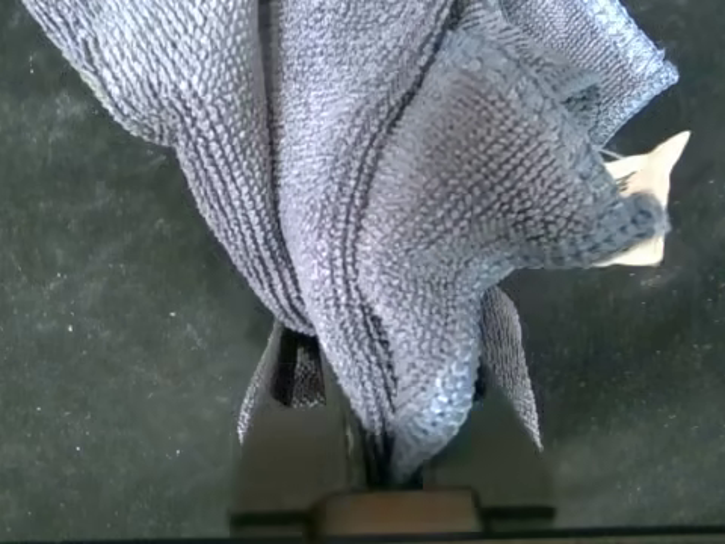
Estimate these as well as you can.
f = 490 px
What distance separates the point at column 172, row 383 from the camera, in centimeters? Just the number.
13.5
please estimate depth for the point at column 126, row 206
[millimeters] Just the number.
118
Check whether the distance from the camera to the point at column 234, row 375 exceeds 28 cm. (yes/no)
No.
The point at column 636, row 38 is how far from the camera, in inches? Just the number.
4.4
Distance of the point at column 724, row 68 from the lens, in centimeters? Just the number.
12.0
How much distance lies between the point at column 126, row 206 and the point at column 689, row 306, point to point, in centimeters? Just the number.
15.2
